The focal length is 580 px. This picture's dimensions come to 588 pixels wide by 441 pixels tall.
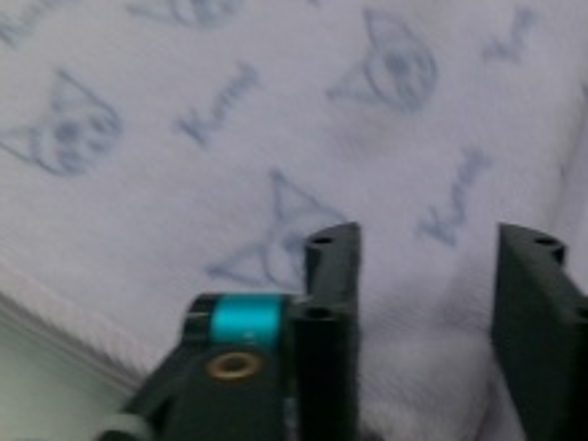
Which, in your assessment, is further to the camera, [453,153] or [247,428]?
[453,153]

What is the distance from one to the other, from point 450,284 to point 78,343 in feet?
0.23

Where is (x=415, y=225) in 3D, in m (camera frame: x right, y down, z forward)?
(0.028, 0.001, 0.132)

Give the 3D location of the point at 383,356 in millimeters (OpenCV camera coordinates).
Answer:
(16, 25, 104)

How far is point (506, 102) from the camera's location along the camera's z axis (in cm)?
16.2

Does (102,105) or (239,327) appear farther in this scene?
(102,105)

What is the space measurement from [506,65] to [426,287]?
88 millimetres

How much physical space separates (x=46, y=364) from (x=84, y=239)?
27 mm

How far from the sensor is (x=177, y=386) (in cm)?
7.4

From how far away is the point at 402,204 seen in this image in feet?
0.45

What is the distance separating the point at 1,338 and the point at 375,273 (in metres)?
0.08

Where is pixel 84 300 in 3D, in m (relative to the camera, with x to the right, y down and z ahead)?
(-0.036, 0.014, 0.107)

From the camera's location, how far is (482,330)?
0.361 feet

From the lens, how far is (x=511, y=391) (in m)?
0.09

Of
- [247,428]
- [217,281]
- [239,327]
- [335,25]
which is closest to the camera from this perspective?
[247,428]

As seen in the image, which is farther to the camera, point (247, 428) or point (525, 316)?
point (525, 316)

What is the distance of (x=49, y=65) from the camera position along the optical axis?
168 mm

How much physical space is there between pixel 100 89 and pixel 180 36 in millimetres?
30

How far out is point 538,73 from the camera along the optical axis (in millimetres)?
167

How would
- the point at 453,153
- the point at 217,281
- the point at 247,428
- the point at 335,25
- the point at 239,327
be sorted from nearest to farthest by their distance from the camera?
the point at 247,428 → the point at 239,327 → the point at 217,281 → the point at 453,153 → the point at 335,25

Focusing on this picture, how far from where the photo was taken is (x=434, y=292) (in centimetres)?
11.7

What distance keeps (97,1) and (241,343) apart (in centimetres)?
14.1

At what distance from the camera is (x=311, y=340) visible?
7.4cm
